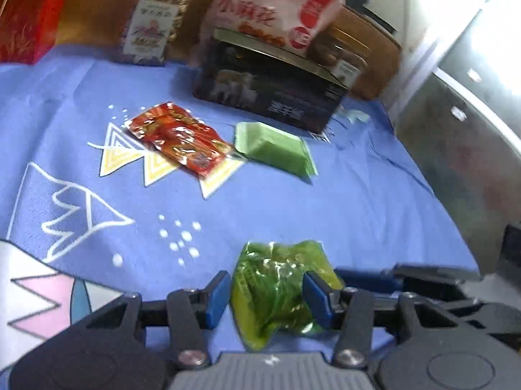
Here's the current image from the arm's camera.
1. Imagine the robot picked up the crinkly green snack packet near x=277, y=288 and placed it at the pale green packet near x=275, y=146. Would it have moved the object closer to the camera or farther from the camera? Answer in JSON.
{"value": "farther"}
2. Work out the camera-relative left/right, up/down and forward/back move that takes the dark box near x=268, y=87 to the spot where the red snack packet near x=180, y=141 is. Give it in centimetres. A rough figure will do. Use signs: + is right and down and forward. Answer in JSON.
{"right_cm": -8, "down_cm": 10, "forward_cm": -10}
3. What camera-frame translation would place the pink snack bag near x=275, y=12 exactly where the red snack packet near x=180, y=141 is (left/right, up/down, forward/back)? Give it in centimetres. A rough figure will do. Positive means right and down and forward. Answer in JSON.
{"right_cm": -9, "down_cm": 27, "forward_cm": -13}
